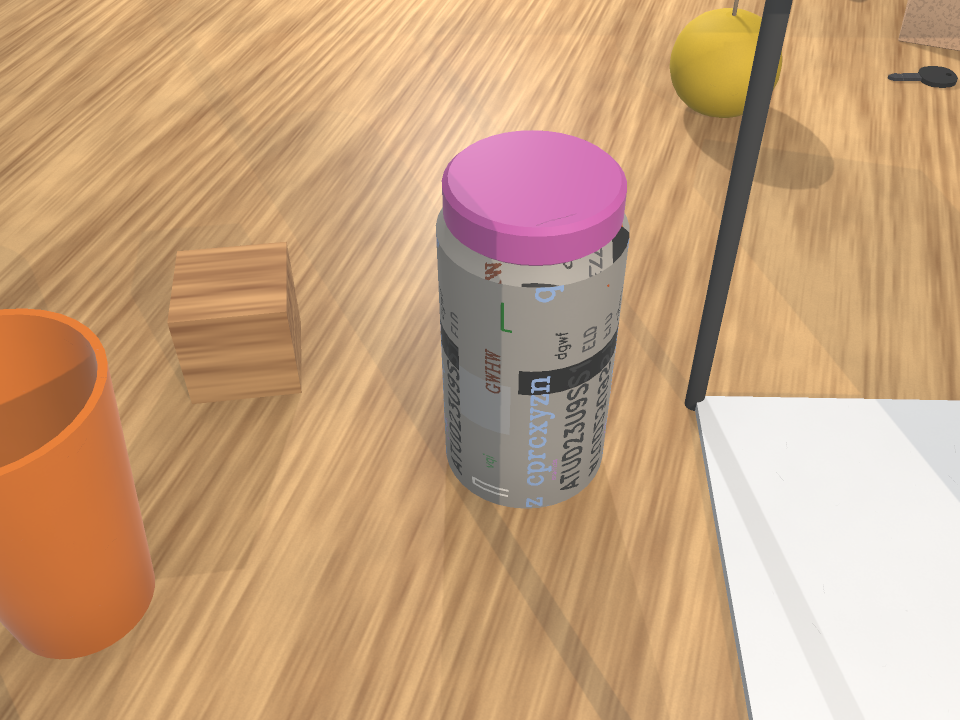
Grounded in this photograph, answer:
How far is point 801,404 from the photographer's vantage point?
16.90 inches

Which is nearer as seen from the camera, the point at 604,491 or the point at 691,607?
the point at 691,607

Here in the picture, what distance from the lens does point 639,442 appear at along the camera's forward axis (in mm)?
421

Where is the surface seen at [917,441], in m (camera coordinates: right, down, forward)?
(0.185, 0.034, 0.413)

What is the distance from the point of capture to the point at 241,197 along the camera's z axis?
0.555m

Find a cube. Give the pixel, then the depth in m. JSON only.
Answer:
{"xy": [236, 322], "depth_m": 0.410}

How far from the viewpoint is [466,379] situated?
35.2 centimetres

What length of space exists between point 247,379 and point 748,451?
0.219 m

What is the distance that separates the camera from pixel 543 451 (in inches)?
14.37

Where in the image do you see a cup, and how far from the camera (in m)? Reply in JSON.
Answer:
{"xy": [65, 493], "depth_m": 0.289}

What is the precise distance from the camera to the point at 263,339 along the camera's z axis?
419mm

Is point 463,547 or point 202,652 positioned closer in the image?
point 202,652

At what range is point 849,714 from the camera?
327 millimetres

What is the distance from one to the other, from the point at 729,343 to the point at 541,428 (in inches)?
5.89

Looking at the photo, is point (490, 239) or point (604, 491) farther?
point (604, 491)

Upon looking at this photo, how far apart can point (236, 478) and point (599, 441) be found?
0.151 meters

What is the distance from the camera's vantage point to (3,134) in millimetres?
606

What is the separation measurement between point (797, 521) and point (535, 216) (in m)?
0.172

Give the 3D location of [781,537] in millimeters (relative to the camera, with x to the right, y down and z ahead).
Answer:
(116, 69, 378)
